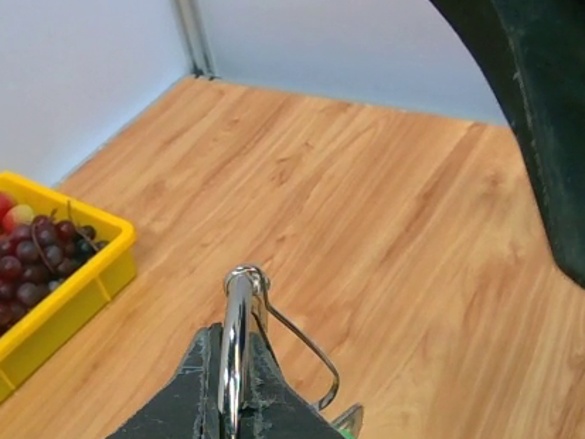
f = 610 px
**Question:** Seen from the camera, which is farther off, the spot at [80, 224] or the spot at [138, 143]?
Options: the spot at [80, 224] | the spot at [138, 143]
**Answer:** the spot at [138, 143]

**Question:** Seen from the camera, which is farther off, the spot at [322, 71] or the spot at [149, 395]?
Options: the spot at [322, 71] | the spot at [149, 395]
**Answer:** the spot at [322, 71]

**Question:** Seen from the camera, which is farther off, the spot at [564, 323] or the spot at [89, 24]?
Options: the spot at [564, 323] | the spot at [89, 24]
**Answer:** the spot at [89, 24]

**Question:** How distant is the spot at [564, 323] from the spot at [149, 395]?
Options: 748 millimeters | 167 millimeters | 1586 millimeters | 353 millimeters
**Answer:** 353 millimeters

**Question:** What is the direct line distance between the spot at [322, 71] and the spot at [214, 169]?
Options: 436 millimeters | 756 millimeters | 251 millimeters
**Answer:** 251 millimeters

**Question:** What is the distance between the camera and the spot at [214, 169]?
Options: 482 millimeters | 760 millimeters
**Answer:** 760 millimeters

